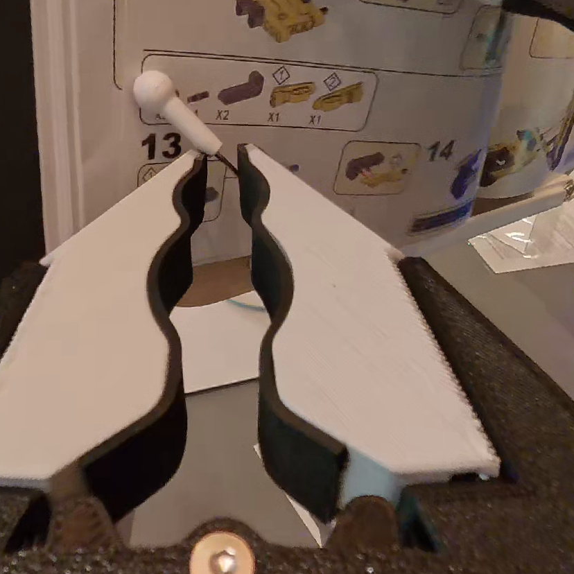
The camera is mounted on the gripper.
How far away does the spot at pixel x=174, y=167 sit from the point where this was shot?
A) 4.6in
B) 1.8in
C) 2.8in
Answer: A
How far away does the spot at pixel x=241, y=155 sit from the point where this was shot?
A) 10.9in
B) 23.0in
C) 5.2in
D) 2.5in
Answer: C
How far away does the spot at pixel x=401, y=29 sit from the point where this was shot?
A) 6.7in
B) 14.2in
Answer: A
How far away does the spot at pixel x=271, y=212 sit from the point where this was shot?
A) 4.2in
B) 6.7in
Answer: A
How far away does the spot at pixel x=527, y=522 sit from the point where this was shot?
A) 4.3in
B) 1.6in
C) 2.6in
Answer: C
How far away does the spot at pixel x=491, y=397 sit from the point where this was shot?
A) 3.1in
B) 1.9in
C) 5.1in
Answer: A
